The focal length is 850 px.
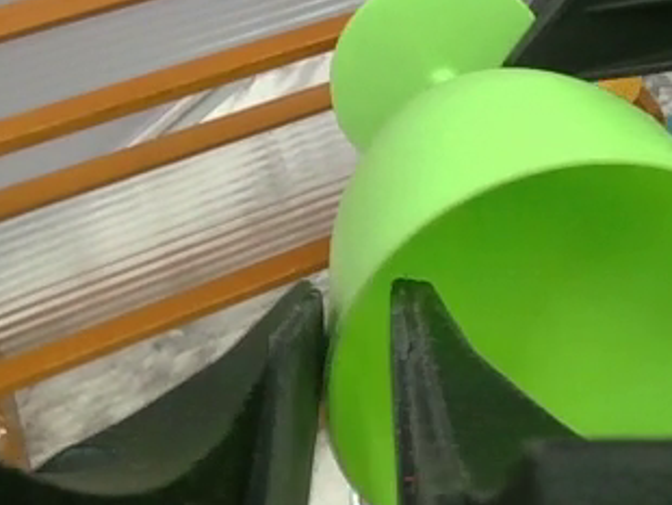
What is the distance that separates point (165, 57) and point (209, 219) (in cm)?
16.1

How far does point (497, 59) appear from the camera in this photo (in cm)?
27.5

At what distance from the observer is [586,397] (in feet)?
0.57

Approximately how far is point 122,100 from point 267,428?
0.37m

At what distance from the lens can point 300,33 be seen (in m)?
0.46

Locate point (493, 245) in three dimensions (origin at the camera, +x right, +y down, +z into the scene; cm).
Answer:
(3.4, -0.1, 18.2)

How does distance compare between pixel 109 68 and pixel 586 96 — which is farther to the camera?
pixel 109 68

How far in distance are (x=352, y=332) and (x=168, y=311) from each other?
1.253 ft

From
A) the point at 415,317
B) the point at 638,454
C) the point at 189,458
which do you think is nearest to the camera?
the point at 638,454

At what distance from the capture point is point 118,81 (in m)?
0.46

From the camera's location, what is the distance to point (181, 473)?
0.228 ft

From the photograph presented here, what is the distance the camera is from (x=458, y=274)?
184mm

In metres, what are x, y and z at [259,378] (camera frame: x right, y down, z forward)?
(-0.009, 0.014, 0.099)

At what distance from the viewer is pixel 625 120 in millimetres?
149

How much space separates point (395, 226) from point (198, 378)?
4.7 cm

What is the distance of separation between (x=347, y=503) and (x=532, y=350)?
17.57 inches

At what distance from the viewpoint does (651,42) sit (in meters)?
0.27

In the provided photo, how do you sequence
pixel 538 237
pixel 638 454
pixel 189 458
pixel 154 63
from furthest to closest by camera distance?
pixel 154 63 > pixel 538 237 > pixel 189 458 > pixel 638 454

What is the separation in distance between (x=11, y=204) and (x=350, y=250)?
0.46m

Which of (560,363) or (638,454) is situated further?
(560,363)

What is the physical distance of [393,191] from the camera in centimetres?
14.7

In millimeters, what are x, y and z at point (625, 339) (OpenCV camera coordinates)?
(59, 18, 172)

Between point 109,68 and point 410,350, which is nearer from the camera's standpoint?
point 410,350
